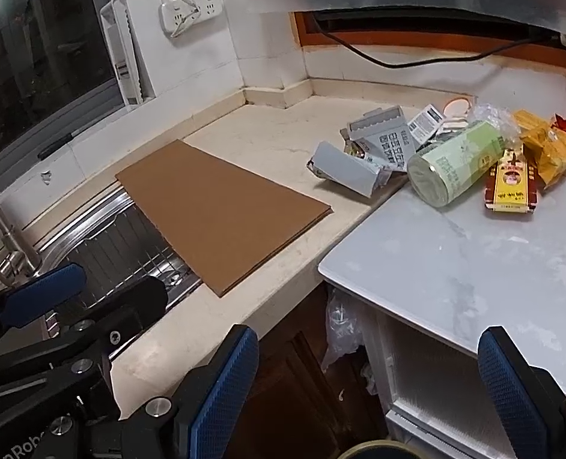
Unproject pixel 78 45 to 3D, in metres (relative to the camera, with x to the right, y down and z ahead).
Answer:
(-0.505, -0.420, 0.695)

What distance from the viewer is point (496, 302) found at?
0.911 ft

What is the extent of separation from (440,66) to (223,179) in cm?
40.4

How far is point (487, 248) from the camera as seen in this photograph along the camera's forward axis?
32.6cm

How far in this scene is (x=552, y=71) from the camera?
0.39 m

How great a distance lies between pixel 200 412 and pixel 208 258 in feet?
1.16

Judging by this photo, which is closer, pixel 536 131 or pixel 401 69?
pixel 536 131

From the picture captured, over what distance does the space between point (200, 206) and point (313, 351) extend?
0.848ft

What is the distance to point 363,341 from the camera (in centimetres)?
44.1

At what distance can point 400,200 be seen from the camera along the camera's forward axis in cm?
42.3

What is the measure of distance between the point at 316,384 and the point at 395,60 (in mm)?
563

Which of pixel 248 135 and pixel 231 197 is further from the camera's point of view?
pixel 248 135

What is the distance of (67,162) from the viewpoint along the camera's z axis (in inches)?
27.19

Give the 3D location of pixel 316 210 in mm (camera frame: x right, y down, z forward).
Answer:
(39, -22, 439)

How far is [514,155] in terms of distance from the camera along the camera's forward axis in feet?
1.21

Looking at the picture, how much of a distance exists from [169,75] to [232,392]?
80.4cm

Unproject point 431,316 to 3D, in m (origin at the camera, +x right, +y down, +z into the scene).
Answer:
(0.125, 0.075, 0.291)

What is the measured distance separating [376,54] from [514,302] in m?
0.53

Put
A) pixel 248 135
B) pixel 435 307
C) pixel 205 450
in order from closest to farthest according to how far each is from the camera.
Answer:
pixel 205 450, pixel 435 307, pixel 248 135

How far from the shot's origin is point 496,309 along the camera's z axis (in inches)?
10.71

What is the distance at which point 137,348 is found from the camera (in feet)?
1.15

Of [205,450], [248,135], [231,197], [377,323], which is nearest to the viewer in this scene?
[205,450]

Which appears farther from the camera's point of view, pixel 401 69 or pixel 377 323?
pixel 401 69
